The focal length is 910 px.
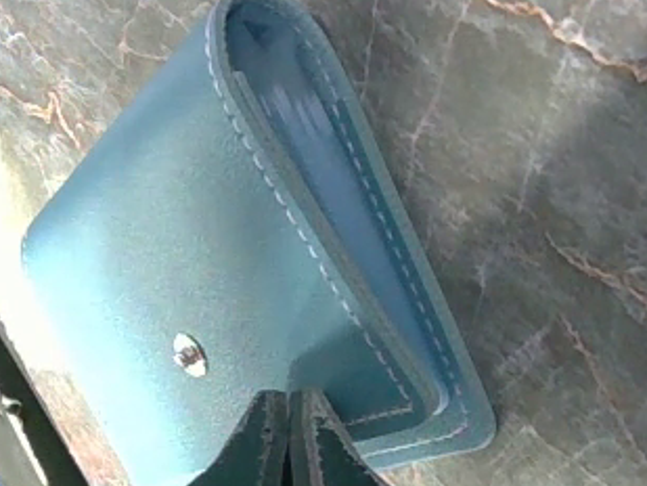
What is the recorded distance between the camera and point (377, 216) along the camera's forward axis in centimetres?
13.8

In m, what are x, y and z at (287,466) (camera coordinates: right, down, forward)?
(-0.004, 0.027, 0.108)

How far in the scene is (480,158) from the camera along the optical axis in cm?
12.7

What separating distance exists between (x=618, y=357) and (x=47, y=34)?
160 mm

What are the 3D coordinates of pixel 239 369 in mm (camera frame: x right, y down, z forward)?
(-15, 23, 159)

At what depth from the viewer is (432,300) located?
0.136 m

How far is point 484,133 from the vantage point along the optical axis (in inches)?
4.95

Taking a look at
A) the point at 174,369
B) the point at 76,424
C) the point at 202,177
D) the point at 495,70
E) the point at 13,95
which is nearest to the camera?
the point at 495,70

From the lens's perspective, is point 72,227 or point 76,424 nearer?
point 72,227

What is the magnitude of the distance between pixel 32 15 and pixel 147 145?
8.8 cm

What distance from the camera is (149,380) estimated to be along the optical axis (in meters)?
0.184

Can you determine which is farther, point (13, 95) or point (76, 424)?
point (76, 424)

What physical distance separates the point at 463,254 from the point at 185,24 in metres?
0.075

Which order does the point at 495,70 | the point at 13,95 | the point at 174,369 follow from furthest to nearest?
1. the point at 13,95
2. the point at 174,369
3. the point at 495,70

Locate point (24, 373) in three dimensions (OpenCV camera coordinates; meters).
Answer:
(-0.112, 0.049, 0.332)

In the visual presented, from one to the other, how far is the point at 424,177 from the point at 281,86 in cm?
2.5

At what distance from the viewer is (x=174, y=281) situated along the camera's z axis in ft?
0.540

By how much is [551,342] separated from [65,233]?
0.108 meters

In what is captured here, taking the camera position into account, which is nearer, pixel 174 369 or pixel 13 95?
pixel 174 369

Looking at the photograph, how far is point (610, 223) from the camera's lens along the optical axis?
0.114 meters

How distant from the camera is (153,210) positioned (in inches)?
6.37

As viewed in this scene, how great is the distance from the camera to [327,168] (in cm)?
13.7

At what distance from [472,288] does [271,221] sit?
3.2 centimetres
